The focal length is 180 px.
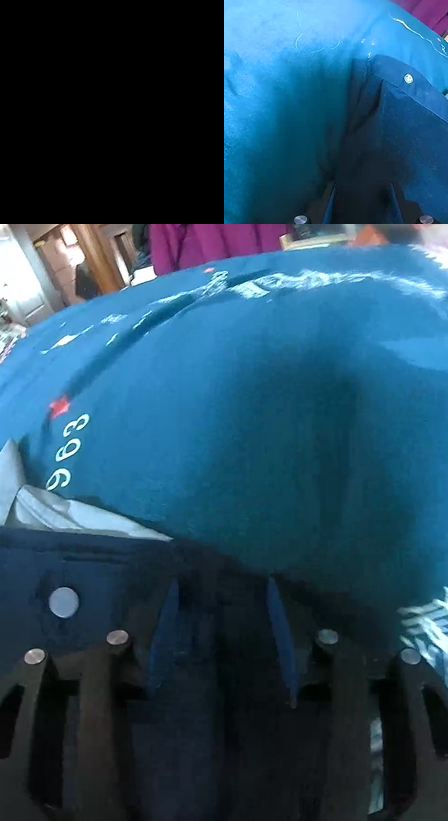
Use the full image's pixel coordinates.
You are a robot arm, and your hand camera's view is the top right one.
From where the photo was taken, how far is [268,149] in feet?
0.362

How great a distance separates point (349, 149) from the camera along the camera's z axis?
13.7 centimetres

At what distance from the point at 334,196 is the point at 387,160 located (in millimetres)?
54

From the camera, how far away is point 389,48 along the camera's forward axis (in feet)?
1.007

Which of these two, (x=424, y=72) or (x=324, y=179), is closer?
(x=324, y=179)

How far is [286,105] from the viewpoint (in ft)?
0.448

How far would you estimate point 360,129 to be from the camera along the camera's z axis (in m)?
0.147

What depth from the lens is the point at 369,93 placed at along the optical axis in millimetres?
173

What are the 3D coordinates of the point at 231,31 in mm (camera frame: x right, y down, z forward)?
(-118, -92, 160)

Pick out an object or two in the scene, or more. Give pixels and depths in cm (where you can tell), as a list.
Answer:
- blue blanket (236,78): 12.9 cm
- metal button (408,79)
- navy garment (426,145): 14.8 cm

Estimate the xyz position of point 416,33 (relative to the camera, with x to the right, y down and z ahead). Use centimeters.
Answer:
(25.9, -28.2, 53.3)

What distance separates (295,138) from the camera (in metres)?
0.124

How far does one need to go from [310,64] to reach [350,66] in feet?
0.174

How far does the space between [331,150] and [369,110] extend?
0.053 meters

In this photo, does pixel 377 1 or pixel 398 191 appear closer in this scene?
pixel 398 191

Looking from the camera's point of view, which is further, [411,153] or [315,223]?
[411,153]

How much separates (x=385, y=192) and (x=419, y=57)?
360 mm

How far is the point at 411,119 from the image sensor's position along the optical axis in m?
0.161
